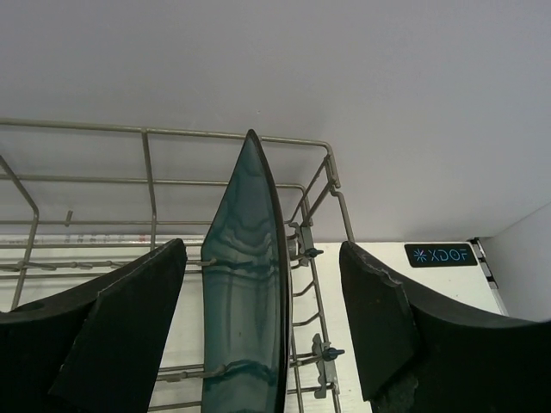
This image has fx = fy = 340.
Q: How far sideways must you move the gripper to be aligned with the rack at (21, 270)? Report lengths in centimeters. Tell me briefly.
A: Around 21.9 cm to the left.
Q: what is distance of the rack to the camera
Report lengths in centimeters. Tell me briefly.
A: Estimated at 29.6 cm.
